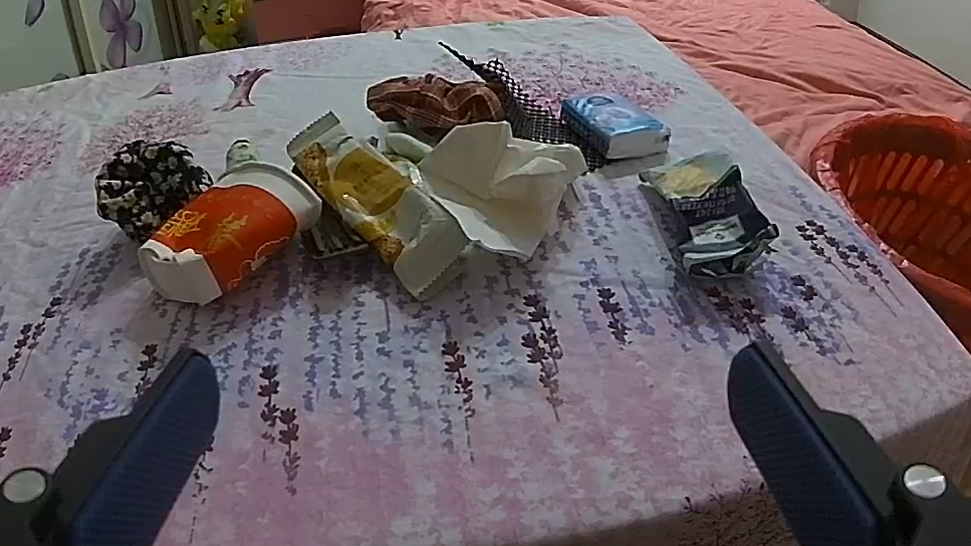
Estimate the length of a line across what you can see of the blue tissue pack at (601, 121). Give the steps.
Physical size ≈ 8.3 cm
Edges: (563, 102), (662, 152)
Size in pixels = √((662 − 563)² + (152 − 102)²) = 111 px
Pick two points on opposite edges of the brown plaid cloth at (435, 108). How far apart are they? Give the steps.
Physical size ≈ 9.1 cm
Edges: (368, 108), (502, 108)
Size in pixels = 502 − 368 = 134 px
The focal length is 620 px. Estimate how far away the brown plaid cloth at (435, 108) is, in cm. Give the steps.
Distance from the camera = focal length × physical size / size in pixels = 620 × 9.1 / 134 = 42.1 cm
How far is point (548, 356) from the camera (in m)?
0.27
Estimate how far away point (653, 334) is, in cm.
28.2
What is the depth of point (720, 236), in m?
0.31
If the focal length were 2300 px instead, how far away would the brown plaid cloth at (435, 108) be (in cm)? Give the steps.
Distance from the camera = focal length × physical size / size in pixels = 2300 × 9.1 / 134 = 156.2 cm
